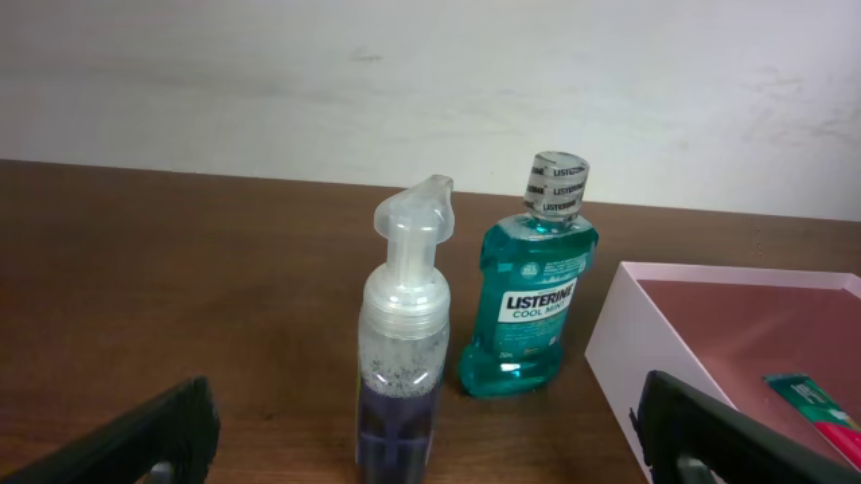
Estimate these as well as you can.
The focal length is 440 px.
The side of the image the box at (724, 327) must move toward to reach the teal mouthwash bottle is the left.
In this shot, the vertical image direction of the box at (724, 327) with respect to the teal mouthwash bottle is down.
